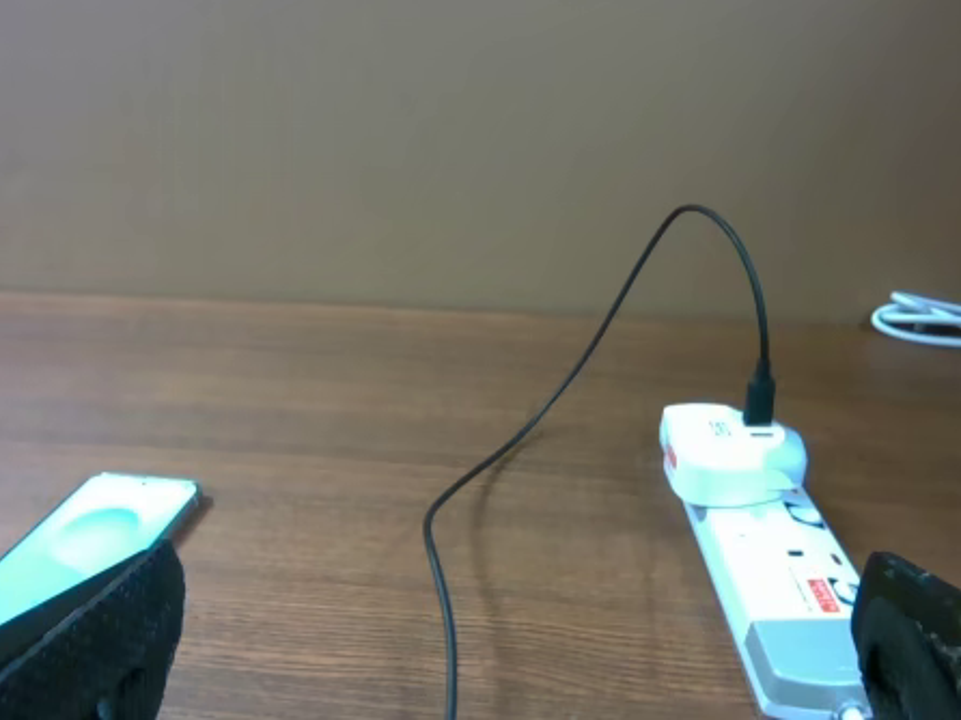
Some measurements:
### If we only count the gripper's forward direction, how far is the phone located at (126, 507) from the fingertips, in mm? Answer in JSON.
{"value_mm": 226}

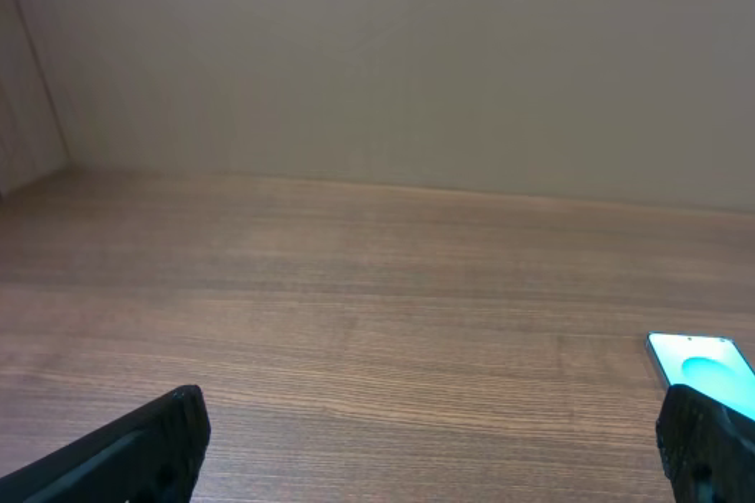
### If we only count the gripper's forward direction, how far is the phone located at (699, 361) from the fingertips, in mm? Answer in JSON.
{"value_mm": 209}

